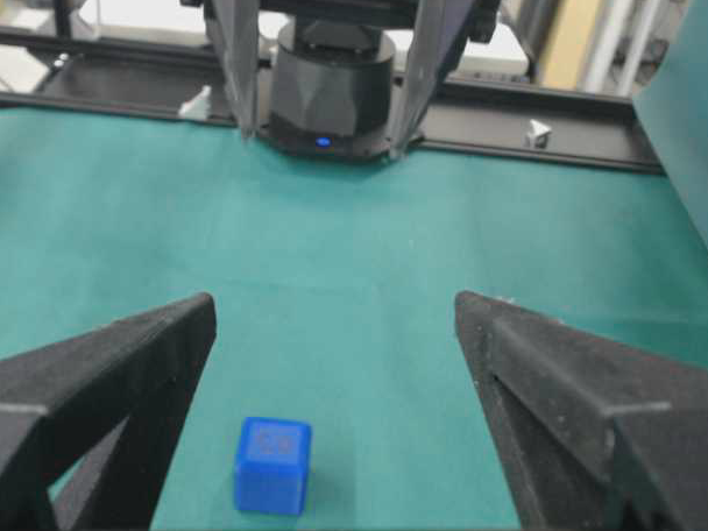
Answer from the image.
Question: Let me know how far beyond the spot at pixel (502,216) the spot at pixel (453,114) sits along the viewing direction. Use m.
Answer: 0.136m

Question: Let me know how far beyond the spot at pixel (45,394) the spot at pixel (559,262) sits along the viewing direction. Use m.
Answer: 0.545m

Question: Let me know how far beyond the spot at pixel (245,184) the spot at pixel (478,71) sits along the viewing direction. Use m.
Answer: 0.338m

